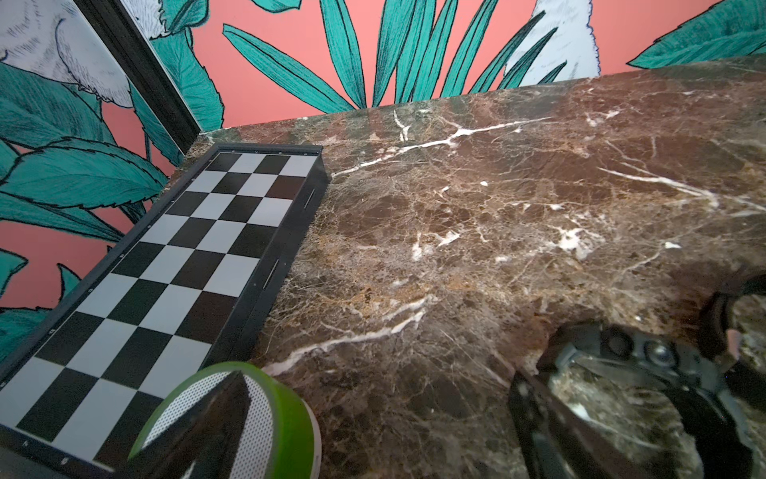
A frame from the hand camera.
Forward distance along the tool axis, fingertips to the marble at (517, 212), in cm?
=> Estimated 15 cm.
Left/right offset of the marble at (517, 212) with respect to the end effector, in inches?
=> Roughly 5 in right for the marble at (517, 212).
